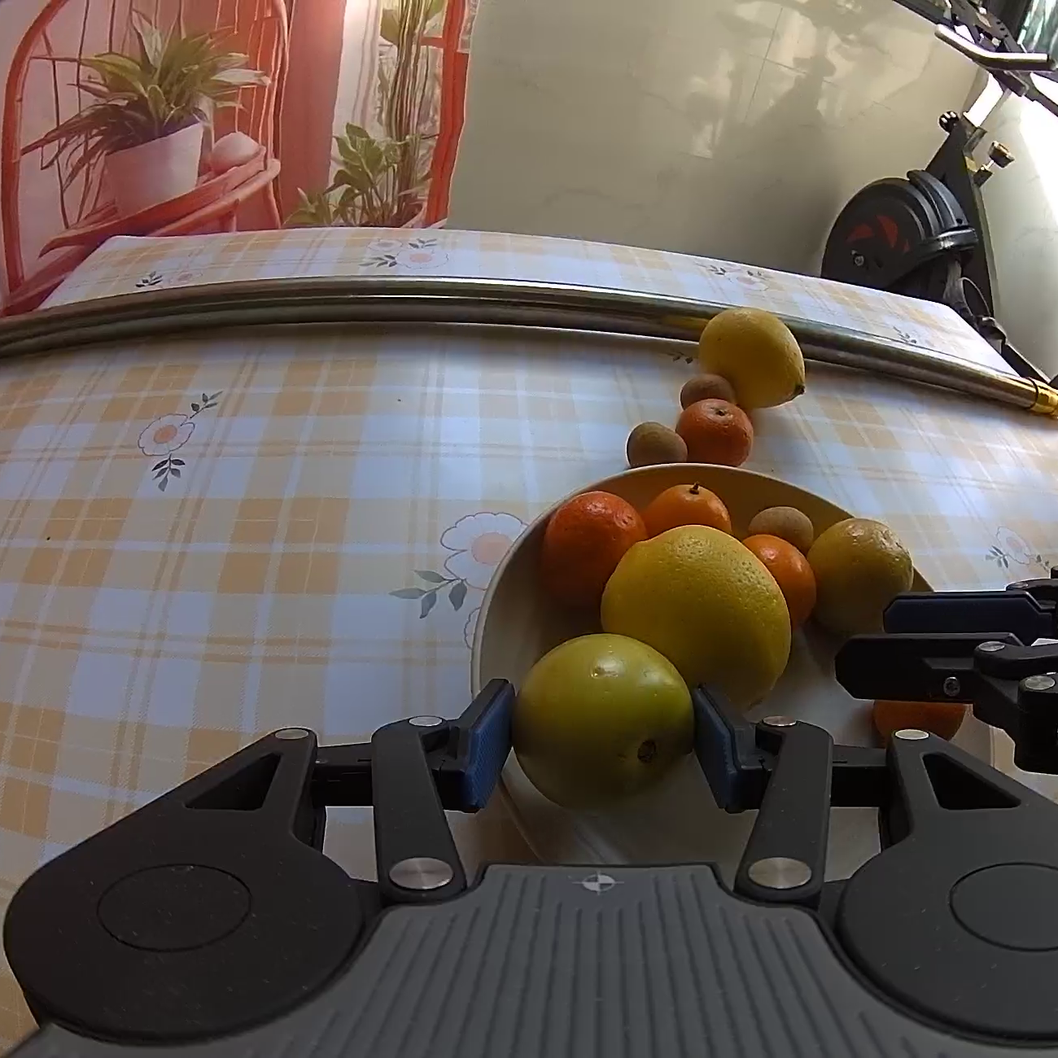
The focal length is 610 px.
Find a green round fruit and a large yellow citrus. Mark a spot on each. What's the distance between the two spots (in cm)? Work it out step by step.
Green round fruit: pixel (604, 717), depth ≈ 12.7 cm
Large yellow citrus: pixel (697, 609), depth ≈ 17.0 cm
Offset in the image plane ≈ 3.3 cm
Depth offset = 17.0 - 12.7 = 4.3 cm
Distance = √(offset in the image plane² + depth offset²) = √(3.3² + 4.3²) = 5.4 cm
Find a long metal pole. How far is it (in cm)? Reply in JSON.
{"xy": [368, 296], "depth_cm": 31.0}
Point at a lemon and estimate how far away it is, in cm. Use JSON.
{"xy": [750, 357], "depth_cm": 31.0}
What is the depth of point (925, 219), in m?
1.014
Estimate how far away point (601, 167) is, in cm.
122.5
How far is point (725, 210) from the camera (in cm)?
136.7
